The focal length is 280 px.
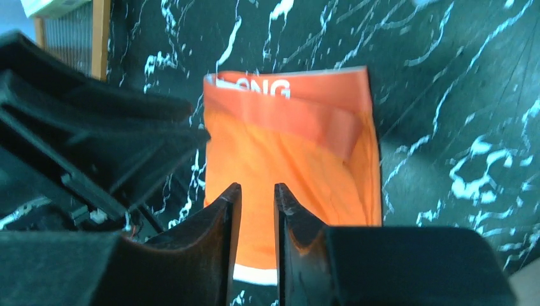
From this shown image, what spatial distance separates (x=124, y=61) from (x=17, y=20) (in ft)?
0.73

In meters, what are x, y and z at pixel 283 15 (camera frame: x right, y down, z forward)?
(0.011, -0.114, 0.224)

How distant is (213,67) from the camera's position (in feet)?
0.92

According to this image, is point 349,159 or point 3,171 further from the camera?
point 349,159

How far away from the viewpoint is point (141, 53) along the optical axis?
33.7cm

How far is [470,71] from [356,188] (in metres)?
0.11

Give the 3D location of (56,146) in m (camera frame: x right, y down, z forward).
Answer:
(-0.114, -0.005, 0.146)

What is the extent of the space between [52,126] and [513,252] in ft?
0.95

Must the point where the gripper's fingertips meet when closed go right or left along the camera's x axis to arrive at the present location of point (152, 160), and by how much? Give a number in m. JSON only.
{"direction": "left", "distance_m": 0.076}

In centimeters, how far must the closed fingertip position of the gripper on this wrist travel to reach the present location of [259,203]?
12.9

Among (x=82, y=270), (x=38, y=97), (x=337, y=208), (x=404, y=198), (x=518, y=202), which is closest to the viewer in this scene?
(x=82, y=270)

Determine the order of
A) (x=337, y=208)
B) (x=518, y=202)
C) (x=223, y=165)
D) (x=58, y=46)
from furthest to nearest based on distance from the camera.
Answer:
(x=58, y=46) > (x=223, y=165) > (x=337, y=208) > (x=518, y=202)

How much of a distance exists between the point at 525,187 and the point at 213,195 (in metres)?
0.27

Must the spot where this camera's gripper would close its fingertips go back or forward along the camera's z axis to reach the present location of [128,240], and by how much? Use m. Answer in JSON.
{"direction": "back", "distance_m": 0.111}

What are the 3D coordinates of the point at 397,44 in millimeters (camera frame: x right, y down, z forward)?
(86, -75, 185)

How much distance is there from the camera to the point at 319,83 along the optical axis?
0.720 feet

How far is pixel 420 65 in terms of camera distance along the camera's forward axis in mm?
181

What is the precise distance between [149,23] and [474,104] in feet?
1.06

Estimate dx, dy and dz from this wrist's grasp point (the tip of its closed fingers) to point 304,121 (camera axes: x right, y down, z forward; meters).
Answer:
(0.035, -0.045, 0.075)

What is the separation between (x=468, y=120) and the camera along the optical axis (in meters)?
0.17

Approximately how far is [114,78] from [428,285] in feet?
1.45

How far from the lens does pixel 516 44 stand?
0.15 metres

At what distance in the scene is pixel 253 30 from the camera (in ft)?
0.80

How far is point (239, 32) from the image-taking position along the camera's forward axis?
0.25 m

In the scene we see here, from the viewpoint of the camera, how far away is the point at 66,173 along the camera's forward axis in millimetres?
156

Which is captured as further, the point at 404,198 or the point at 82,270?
the point at 404,198

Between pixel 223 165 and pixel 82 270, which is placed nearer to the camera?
pixel 82 270
